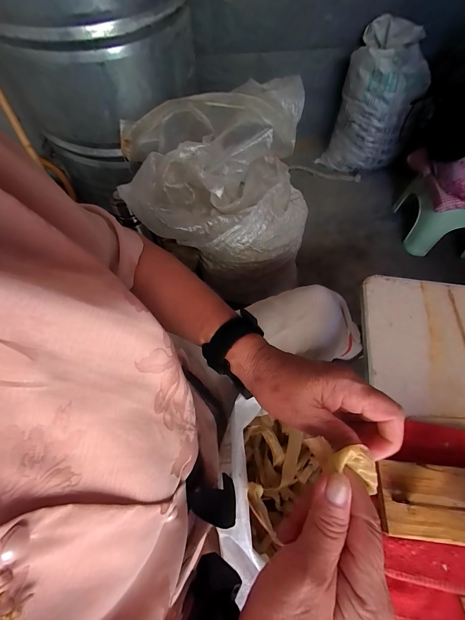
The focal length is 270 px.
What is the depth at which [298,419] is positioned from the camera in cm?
20.8

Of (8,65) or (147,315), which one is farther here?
(8,65)

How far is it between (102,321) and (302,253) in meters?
1.01

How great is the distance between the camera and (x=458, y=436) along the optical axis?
0.29 metres

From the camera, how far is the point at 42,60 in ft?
2.14

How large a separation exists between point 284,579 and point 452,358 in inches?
12.38

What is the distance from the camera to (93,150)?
83.6cm

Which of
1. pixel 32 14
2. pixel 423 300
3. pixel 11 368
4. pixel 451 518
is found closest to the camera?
pixel 11 368

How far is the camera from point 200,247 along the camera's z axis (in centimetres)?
60.8

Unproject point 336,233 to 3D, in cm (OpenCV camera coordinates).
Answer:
(41.1, -30.0, 107.7)

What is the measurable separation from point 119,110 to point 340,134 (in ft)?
3.03

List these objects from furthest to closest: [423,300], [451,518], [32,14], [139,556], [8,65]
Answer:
[8,65]
[32,14]
[423,300]
[451,518]
[139,556]

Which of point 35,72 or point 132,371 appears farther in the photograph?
point 35,72

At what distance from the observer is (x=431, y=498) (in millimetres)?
250

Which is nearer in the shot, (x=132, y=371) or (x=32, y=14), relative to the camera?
(x=132, y=371)

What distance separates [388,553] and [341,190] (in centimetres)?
133.2

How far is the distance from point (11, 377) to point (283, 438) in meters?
0.48

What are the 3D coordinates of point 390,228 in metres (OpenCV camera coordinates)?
(0.629, -0.327, 1.090)

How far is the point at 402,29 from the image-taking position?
99.1 cm

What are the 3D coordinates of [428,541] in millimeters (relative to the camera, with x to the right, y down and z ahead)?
(175, 206, 244)

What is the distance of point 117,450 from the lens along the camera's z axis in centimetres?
15.2

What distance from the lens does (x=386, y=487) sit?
0.841 feet

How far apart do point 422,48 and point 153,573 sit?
1.65 metres
